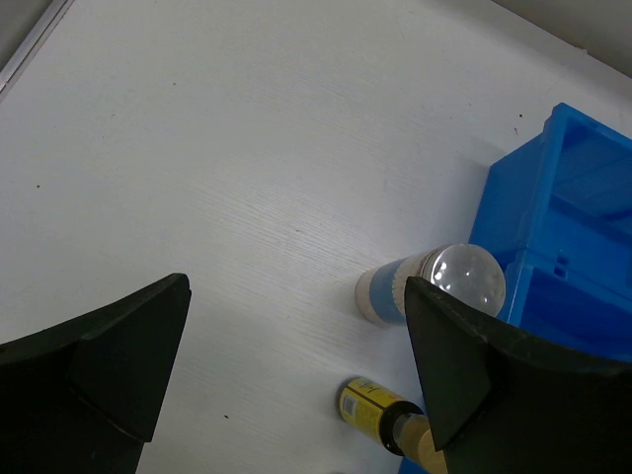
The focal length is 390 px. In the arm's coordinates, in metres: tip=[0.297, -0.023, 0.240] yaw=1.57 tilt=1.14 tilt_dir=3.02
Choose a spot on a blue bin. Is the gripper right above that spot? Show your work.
Blue bin: at (554, 219)
Going straight down, the gripper lands at: (244, 314)
Error right in the picture ≈ 0.361 m
Error up in the picture ≈ 0.116 m
Picture right, in the arm's axes = (cos(yaw), sin(yaw)) = (cos(1.57), sin(1.57)) = (0.001, 1.000)
Picture up, in the arm's axes = (-sin(yaw), cos(yaw)) = (-1.000, 0.001)
Move = error right * picture right + error up * picture up = 0.361 * (0.001, 1.000) + 0.116 * (-1.000, 0.001) = (-0.116, 0.361) m
Goal = tip + move = (0.297, -0.023) + (-0.116, 0.361) = (0.181, 0.338) m
Distance to move = sqrt((-0.116)^2 + 0.361^2) = 0.379 m
Lined up (within 0.02 m)? 0.379 >= 0.02, so no
